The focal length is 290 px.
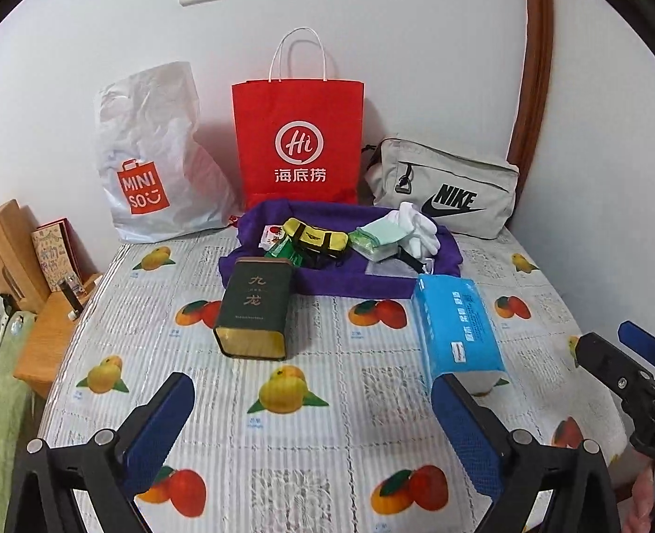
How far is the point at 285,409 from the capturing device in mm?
279

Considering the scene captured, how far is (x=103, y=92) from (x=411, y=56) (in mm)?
599

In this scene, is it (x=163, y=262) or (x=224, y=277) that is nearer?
(x=224, y=277)

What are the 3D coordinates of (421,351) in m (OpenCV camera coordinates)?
(0.122, 0.106, 0.344)

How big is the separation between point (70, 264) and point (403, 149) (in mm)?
915

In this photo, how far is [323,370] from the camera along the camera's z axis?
323 mm

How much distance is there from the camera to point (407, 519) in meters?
0.188

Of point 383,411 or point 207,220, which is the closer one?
point 383,411

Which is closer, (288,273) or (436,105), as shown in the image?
(288,273)

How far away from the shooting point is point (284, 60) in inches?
18.83

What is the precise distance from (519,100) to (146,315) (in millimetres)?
986

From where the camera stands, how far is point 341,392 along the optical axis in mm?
302

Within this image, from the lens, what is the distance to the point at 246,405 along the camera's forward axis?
0.279 metres

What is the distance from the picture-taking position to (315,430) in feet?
0.864

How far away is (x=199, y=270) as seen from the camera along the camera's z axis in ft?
1.455

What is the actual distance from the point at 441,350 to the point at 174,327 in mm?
342

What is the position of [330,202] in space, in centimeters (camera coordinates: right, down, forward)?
(0.7, -12.5, 55.6)

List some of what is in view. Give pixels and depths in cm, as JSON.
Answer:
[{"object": "table", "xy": [298, 440], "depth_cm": 25.3}, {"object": "purple cloth", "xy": [345, 283], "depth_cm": 40.2}]
